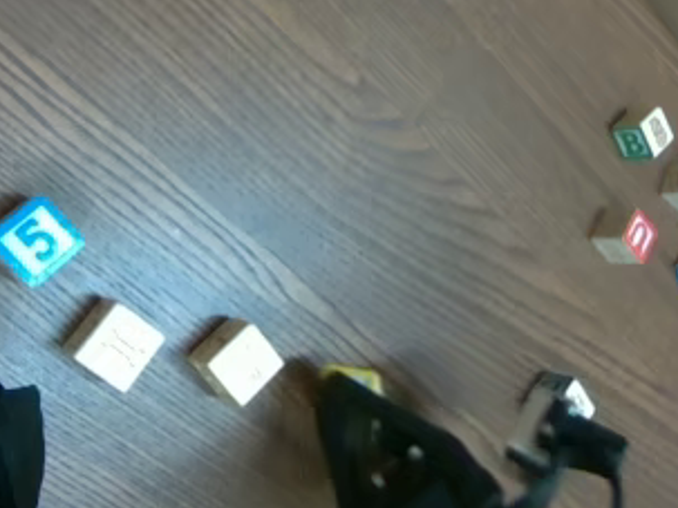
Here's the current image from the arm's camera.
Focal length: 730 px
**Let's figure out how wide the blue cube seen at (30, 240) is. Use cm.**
3.1 centimeters

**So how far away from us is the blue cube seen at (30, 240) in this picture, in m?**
0.312 meters

